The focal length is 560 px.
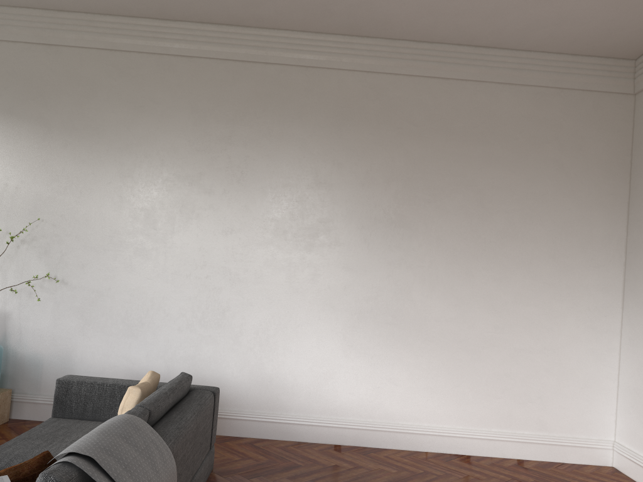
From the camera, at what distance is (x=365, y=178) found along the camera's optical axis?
18.0 ft

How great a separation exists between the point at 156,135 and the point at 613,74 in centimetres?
455

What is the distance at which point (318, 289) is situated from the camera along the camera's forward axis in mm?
5426

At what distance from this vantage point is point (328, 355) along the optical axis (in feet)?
17.7

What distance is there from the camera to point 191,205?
5.45m

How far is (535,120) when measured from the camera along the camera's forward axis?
18.1 feet

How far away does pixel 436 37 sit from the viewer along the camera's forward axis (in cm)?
540

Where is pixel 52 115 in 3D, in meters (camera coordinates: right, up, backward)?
(-2.64, 1.36, -5.47)

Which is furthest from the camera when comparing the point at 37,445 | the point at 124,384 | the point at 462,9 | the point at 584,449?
the point at 584,449

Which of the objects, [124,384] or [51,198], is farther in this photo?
[51,198]

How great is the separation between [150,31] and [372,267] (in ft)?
10.5

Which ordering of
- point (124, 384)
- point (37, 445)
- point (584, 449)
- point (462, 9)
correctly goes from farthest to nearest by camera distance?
1. point (584, 449)
2. point (462, 9)
3. point (124, 384)
4. point (37, 445)

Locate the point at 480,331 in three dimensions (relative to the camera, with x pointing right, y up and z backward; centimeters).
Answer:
(154, -77, -542)

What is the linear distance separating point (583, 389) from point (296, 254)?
10.1ft

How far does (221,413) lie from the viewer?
17.6ft

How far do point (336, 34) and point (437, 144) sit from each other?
58.4 inches

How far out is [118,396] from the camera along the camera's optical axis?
4271mm

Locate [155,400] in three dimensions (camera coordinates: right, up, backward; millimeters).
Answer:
(-996, -885, -3338)

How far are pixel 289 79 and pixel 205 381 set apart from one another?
307 cm

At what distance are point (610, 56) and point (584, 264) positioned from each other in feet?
6.81

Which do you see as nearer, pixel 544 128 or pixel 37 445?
pixel 37 445

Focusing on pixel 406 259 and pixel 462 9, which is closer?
pixel 462 9

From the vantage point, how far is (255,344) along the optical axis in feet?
17.7
